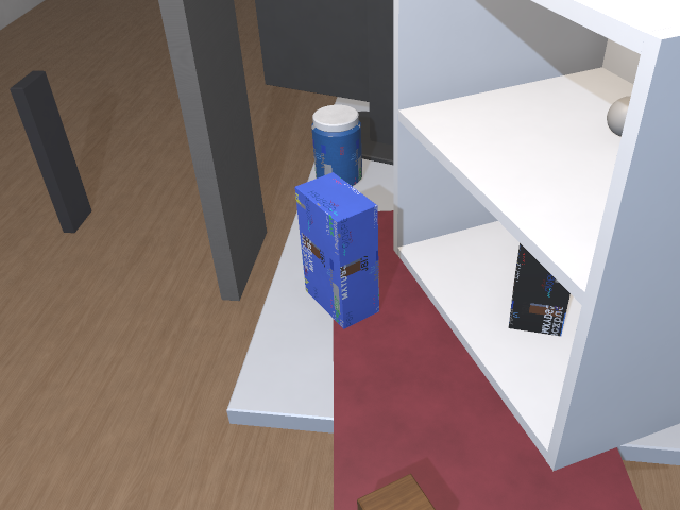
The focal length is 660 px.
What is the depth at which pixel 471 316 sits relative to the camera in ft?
2.85

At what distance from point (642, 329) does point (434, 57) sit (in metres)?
0.42

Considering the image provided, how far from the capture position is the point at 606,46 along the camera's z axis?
91.5 cm

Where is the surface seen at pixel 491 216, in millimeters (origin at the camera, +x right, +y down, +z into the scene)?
(233, -60, 1025)

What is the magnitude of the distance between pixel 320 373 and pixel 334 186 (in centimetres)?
23.4

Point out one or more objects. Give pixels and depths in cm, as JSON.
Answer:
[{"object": "box", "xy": [339, 248], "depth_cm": 79.8}, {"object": "jar", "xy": [338, 142], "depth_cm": 109.7}]

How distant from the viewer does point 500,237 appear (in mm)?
1001

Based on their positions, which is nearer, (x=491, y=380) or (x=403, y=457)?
(x=403, y=457)

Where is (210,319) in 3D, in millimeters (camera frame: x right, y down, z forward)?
(-419, 209, 2158)

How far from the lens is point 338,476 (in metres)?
0.71

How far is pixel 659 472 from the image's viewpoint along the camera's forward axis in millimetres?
1640

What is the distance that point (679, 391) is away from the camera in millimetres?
695

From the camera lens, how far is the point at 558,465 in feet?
2.29

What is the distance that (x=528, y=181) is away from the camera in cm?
70.8

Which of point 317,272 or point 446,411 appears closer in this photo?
point 446,411

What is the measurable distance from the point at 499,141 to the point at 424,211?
8.47 inches

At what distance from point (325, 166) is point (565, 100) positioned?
42.1 cm

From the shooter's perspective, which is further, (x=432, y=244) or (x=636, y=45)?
(x=432, y=244)
